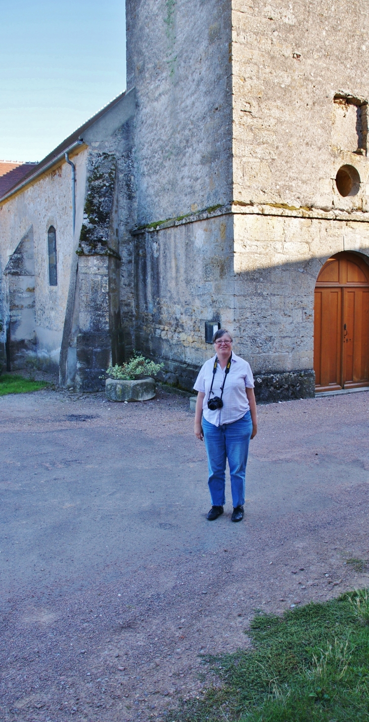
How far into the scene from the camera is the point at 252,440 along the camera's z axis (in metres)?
6.98

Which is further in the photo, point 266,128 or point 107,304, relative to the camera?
point 107,304

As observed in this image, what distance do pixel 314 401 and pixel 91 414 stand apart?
385 cm

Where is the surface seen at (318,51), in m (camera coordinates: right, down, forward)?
(2.31, -5.32, 9.08)

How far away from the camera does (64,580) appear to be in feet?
11.9

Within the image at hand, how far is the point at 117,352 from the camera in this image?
458 inches

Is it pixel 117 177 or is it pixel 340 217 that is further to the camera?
pixel 117 177

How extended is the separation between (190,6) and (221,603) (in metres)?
10.2

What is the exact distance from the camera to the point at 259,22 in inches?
334

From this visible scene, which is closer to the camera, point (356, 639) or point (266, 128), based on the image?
point (356, 639)

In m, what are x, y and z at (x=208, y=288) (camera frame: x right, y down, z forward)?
(0.41, -1.27, 9.30)

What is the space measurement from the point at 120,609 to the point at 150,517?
4.72 ft

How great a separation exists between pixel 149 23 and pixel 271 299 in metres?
6.99

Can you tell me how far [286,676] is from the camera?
255cm

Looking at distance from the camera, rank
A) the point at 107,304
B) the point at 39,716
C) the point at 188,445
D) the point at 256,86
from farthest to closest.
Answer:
the point at 107,304
the point at 256,86
the point at 188,445
the point at 39,716

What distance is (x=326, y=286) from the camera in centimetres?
980

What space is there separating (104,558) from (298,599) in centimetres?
147

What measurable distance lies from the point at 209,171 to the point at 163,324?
11.2 ft

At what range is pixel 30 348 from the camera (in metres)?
15.7

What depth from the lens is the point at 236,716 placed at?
2.33m

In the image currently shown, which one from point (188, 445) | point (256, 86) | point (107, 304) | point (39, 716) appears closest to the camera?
point (39, 716)

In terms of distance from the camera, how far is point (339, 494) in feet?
16.8

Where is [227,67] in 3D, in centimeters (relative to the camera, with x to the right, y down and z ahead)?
(69, -468, 842)
